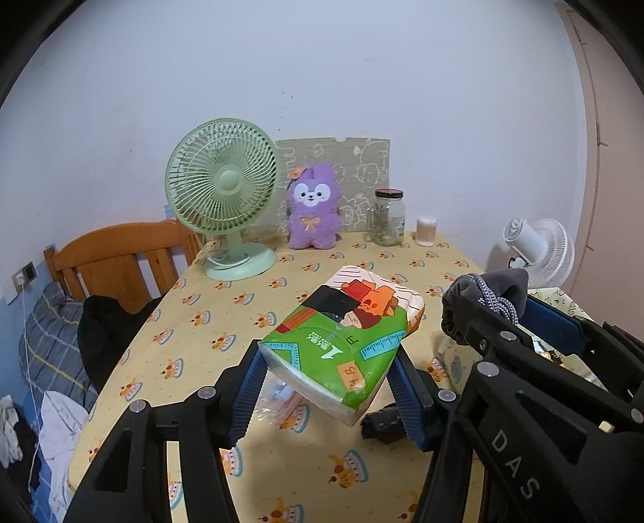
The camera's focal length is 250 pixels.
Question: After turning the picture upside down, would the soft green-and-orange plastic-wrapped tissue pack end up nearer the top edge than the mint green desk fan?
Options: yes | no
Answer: yes

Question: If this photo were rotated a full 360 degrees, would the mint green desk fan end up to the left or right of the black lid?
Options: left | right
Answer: left

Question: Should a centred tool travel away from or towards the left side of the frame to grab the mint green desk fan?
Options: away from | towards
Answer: towards

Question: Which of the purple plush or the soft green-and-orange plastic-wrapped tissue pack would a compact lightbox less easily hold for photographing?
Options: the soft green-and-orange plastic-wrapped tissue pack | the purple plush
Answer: the purple plush

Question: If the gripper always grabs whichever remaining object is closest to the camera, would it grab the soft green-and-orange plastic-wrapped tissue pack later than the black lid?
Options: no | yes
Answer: no

